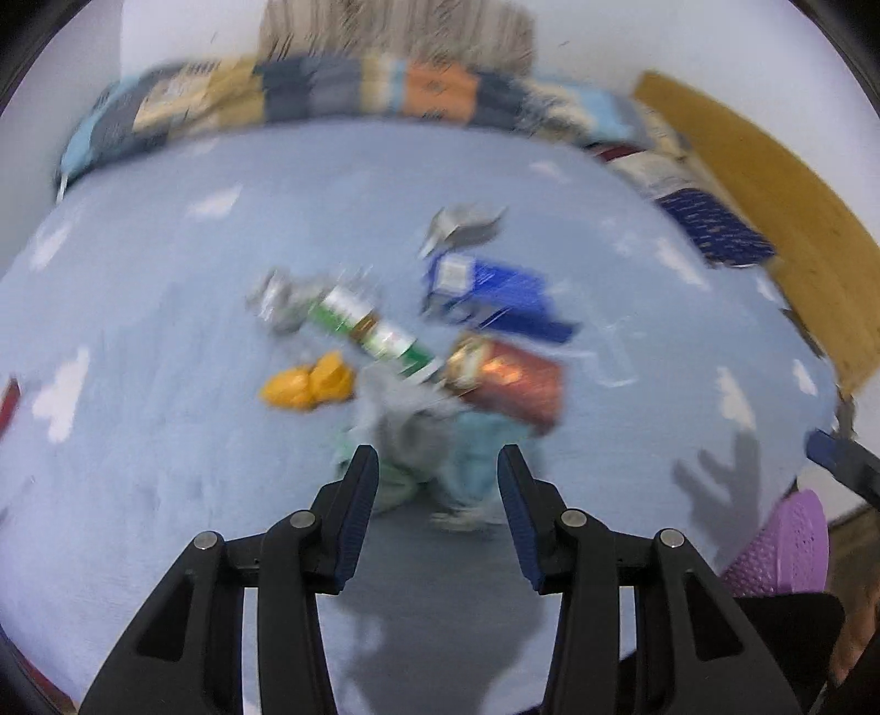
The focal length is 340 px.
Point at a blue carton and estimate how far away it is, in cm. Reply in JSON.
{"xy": [478, 293], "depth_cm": 25.2}
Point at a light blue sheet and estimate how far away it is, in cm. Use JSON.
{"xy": [468, 619], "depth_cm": 15.1}
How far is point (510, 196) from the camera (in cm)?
44.2
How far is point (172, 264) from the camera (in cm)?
25.5
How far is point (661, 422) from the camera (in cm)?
25.4
